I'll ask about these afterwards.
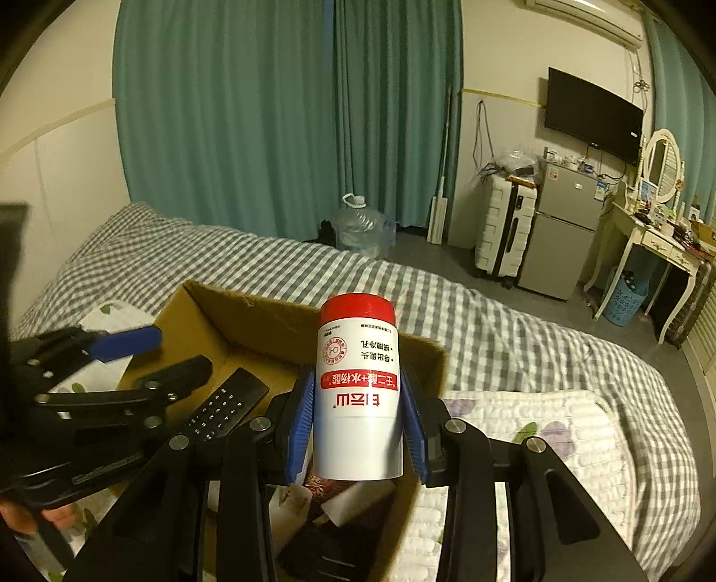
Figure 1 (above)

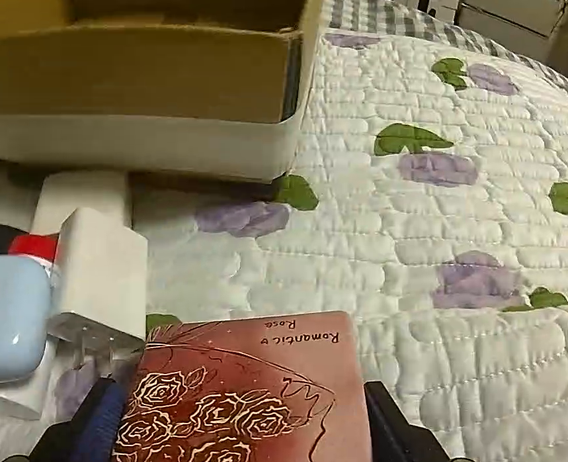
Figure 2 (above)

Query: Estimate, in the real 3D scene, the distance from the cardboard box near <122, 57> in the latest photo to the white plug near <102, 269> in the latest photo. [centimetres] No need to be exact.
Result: That's roughly 8 cm.
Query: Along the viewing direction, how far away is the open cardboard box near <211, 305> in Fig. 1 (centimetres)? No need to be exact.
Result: It's roughly 22 cm from the lens.
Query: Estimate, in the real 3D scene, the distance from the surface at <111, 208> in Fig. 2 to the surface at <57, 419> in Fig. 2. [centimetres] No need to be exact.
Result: Roughly 10 cm.
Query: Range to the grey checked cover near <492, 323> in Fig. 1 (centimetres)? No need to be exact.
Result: It's about 31 cm away.
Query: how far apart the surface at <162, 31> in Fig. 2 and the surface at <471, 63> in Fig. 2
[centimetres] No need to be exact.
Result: Straight line: 26 cm.
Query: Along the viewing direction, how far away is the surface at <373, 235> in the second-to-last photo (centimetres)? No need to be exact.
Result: Looks like 151 cm.
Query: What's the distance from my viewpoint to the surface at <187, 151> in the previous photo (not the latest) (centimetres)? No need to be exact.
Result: 90 cm, roughly.
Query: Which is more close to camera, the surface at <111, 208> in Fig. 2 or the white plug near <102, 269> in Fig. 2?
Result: The white plug near <102, 269> in Fig. 2.
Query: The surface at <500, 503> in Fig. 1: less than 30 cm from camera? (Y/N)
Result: Y
